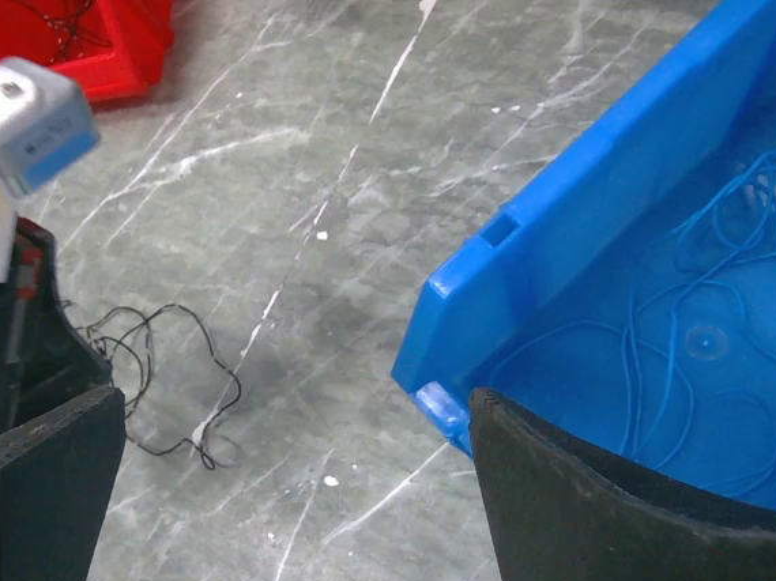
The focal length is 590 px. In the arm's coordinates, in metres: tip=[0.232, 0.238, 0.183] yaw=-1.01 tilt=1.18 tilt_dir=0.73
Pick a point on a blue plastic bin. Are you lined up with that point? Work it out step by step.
Blue plastic bin: at (752, 418)
Spot straight below the gripper: (433, 445)
Gap right in the picture ≈ 0.140 m
Gap up in the picture ≈ 0.008 m
Picture right, in the arm's axes = (cos(yaw), sin(yaw)) = (cos(-1.01), sin(-1.01)) = (0.532, -0.847)
Picture up, in the arm's axes = (-sin(yaw), cos(yaw)) = (0.847, 0.532)
Move = gap right × picture right + gap up × picture up = 0.140 × (0.532, -0.847) + 0.008 × (0.847, 0.532) = (0.081, -0.114) m
Target = tip + move = (0.232, 0.238) + (0.081, -0.114) = (0.313, 0.124) m
Length of the move = √(0.081² + (-0.114)²) = 0.140 m
Lined up (within 0.02 m)? 0.140 ≥ 0.02, so no
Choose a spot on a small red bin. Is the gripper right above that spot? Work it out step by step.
Small red bin: at (51, 40)
Spot straight below the gripper: (433, 445)
Gap right in the picture ≈ -0.278 m
Gap up in the picture ≈ 0.319 m
Picture right, in the arm's axes = (cos(yaw), sin(yaw)) = (cos(-1.01), sin(-1.01)) = (0.532, -0.847)
Picture up, in the arm's axes = (-sin(yaw), cos(yaw)) = (0.847, 0.532)
Move = gap right × picture right + gap up × picture up = -0.278 × (0.532, -0.847) + 0.319 × (0.847, 0.532) = (0.122, 0.405) m
Target = tip + move = (0.232, 0.238) + (0.122, 0.405) = (0.354, 0.643) m
Length of the move = √(0.122² + 0.405²) = 0.423 m
Lined up (within 0.02 m)? 0.423 ≥ 0.02, so no
